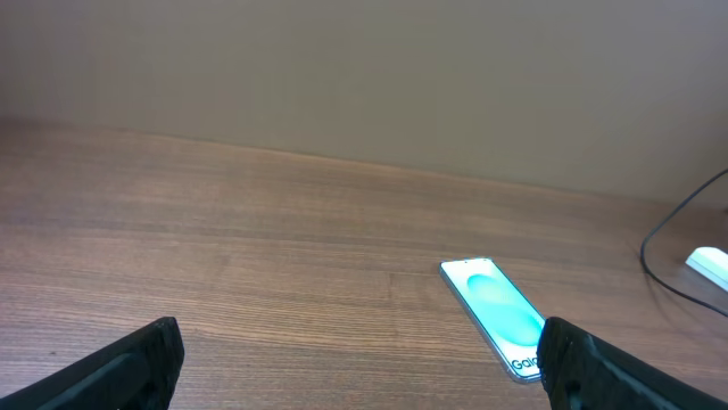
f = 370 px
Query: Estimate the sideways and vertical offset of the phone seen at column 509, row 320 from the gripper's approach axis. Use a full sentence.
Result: To center the phone seen at column 509, row 320 on the tool axis, the gripper moves 135mm right and 175mm down.
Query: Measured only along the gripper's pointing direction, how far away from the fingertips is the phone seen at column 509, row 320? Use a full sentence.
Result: The fingertips would draw even with the phone seen at column 509, row 320 after a forward move of 191mm.
